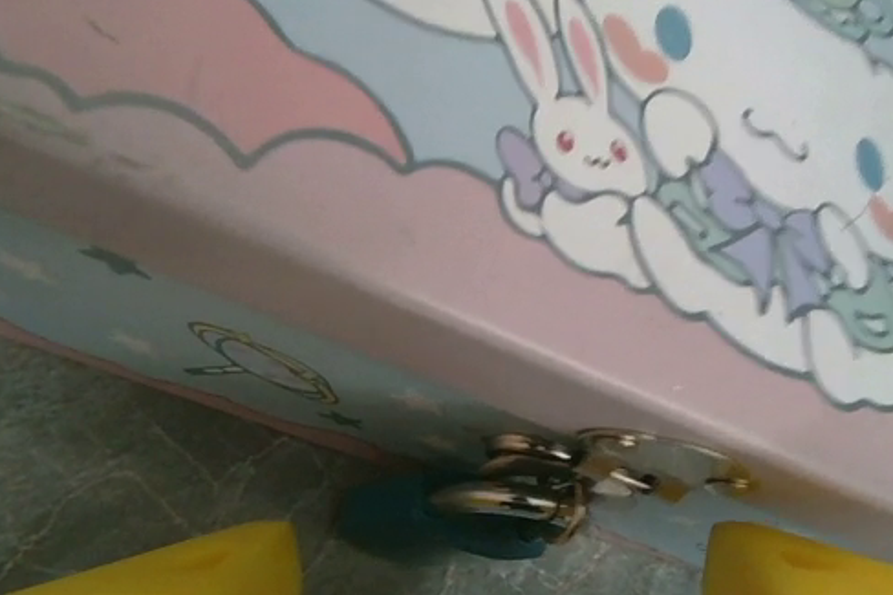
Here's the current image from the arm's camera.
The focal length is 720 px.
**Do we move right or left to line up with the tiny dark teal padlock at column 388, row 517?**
left

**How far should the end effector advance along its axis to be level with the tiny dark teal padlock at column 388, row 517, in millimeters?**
26 millimeters

